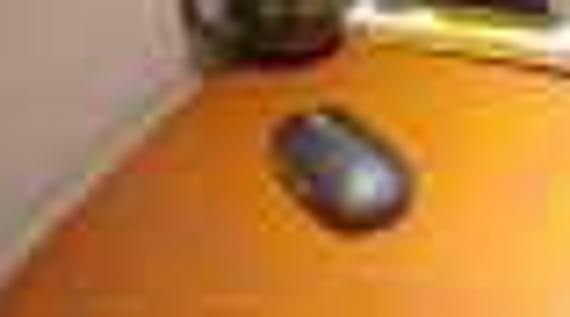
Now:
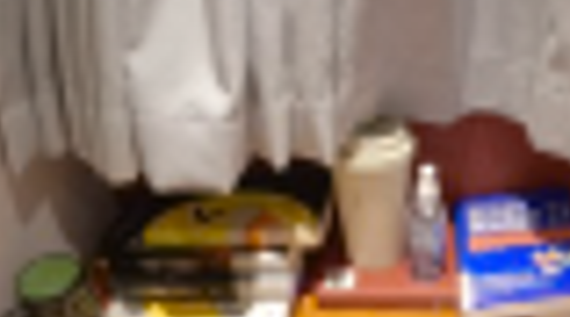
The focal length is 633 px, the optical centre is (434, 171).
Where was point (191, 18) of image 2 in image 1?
out of view
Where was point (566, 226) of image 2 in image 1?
out of view
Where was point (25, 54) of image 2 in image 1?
out of view
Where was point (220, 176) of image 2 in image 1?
out of view
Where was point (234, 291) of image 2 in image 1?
[547, 0]
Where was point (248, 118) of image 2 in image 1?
out of view
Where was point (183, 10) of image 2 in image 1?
out of view
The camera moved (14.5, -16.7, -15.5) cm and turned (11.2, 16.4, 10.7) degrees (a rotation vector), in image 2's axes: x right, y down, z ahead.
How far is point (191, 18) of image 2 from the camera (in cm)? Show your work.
Match in image 1: out of view, so can't triangulate
Depth ≈ 50.8 cm
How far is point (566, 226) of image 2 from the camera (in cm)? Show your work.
Match in image 1: out of view, so can't triangulate
Depth ≈ 72.2 cm
